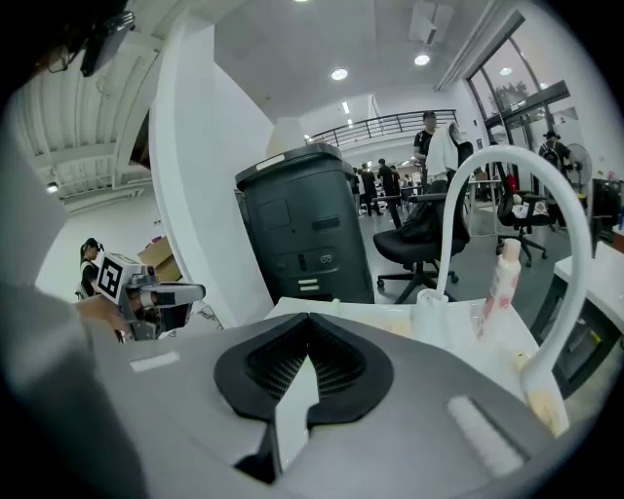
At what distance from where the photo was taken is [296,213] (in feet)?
2.056

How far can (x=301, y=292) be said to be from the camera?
0.745m

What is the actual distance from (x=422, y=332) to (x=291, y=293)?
63.5 cm

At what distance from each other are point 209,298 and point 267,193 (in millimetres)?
541

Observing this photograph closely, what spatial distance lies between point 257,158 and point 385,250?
7.633 feet

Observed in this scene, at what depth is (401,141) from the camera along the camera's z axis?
13.345 ft

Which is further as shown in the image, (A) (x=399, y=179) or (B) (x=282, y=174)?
(A) (x=399, y=179)

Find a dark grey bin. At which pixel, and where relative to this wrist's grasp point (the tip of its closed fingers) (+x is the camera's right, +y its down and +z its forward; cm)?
(304, 234), offset (-2.2, -9.8, 54.0)

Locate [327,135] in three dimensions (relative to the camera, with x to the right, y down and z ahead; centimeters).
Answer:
(61.0, -418.4, 490.7)

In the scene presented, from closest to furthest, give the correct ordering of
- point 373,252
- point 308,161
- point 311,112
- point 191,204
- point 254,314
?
point 191,204 < point 308,161 < point 254,314 < point 373,252 < point 311,112

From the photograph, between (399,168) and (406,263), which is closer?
(406,263)

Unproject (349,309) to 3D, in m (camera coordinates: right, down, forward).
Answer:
(0.109, 0.185, 0.394)

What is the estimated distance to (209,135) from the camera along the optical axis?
473 mm

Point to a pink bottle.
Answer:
(504, 275)

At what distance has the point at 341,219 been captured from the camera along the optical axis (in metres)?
0.609

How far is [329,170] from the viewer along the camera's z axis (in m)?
0.565

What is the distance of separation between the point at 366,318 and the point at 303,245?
0.406 metres

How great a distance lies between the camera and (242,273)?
1.998 ft

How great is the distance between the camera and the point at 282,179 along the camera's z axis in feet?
1.951
